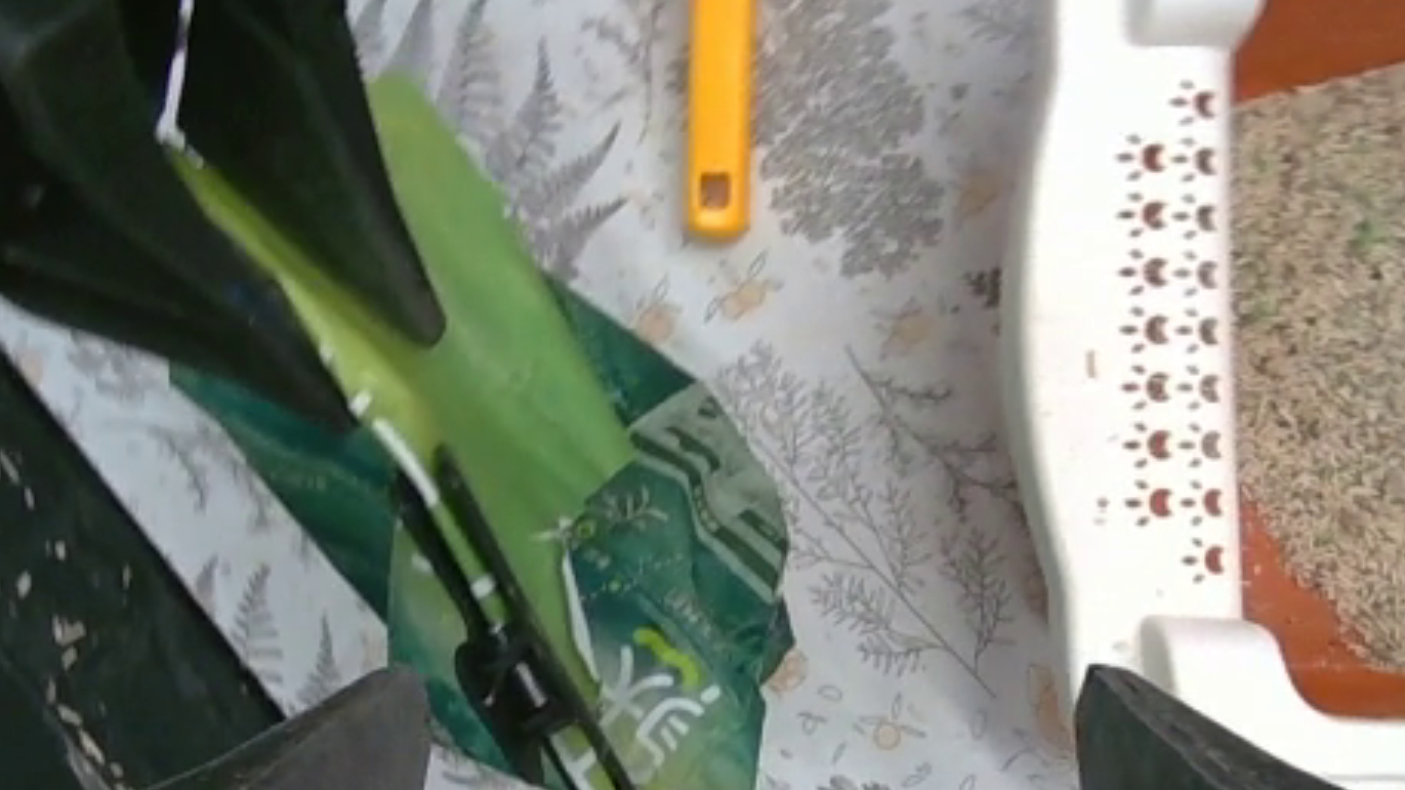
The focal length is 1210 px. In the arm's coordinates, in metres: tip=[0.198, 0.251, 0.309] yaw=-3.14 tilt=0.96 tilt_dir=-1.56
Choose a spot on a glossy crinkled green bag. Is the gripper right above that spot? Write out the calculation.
Glossy crinkled green bag: at (628, 502)
Where the gripper would land: (779, 660)
Error right in the picture ≈ -0.040 m
Error up in the picture ≈ 0.044 m
Picture right, in the arm's axes = (cos(yaw), sin(yaw)) = (cos(-3.14), sin(-3.14)) = (-1.000, -0.002)
Picture up, in the arm's axes = (-sin(yaw), cos(yaw)) = (0.002, -1.000)
Move = error right · picture right + error up · picture up = -0.040 · (-1.000, -0.002) + 0.044 · (0.002, -1.000) = (0.040, -0.044) m
Target = tip + move = (0.198, 0.251) + (0.040, -0.044) = (0.238, 0.207) m
Distance to move = √(0.040² + (-0.044)²) = 0.059 m
Lined up (within 0.02 m)? 0.059 ≥ 0.02, so no
